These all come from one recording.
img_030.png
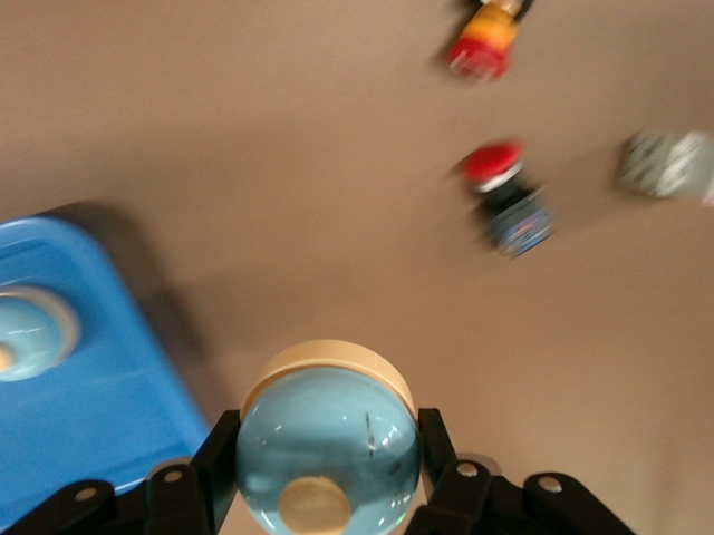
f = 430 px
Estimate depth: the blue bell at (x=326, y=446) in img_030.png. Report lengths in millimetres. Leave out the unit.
120
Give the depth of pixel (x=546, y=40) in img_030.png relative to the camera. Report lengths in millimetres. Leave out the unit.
292
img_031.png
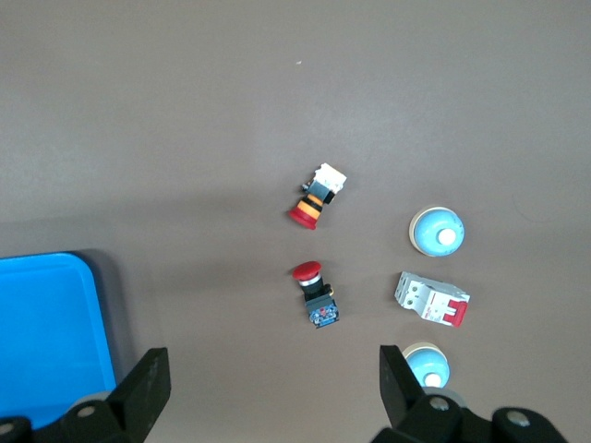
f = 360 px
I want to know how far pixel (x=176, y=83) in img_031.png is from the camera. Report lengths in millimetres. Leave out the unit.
427
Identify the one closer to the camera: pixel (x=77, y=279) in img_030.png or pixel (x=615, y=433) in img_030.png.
pixel (x=77, y=279) in img_030.png
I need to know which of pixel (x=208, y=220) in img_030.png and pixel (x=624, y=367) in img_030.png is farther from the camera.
pixel (x=624, y=367) in img_030.png
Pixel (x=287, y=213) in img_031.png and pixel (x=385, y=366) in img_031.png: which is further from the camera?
pixel (x=287, y=213) in img_031.png
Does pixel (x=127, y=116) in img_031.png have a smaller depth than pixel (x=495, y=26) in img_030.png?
No
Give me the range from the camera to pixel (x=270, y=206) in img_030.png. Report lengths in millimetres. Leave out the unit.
303
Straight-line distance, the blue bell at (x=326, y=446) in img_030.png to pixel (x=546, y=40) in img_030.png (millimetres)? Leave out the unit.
301
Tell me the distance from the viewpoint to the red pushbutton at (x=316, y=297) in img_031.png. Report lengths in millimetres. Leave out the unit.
443
